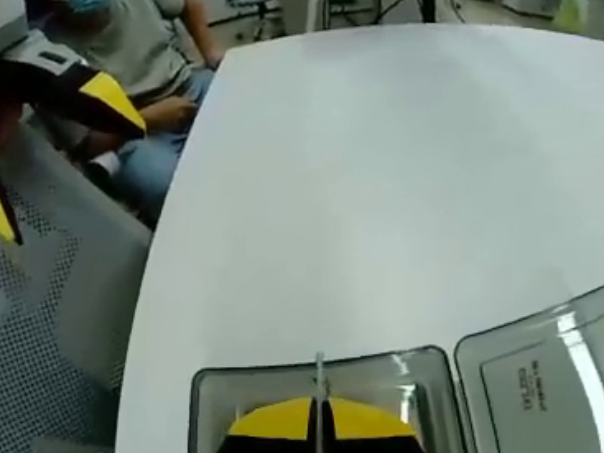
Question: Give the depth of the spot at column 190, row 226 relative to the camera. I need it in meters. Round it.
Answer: around 0.28 m

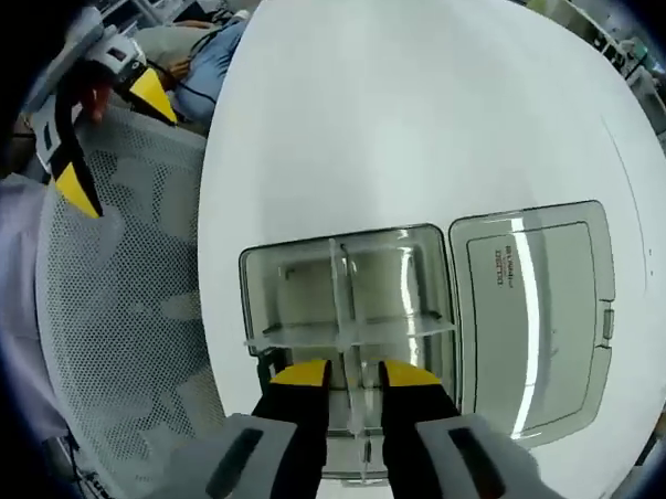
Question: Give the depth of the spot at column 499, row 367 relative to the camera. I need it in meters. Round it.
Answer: around 0.10 m

